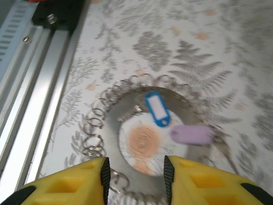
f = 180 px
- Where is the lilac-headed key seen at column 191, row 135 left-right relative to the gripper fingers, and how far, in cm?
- right 7.0cm
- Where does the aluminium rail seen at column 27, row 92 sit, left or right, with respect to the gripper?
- left
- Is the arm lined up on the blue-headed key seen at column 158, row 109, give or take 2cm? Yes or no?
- no
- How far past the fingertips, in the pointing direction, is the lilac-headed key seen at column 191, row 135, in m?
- 0.113m
